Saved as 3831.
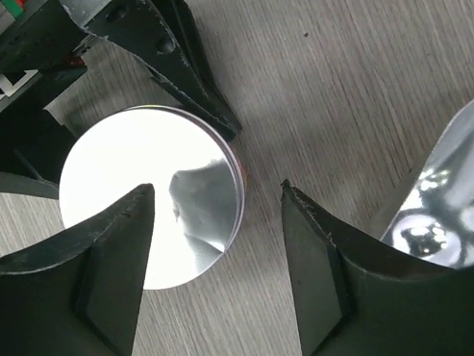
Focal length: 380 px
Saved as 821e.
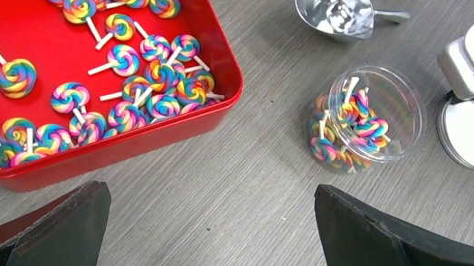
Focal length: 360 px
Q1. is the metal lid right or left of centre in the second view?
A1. Right.

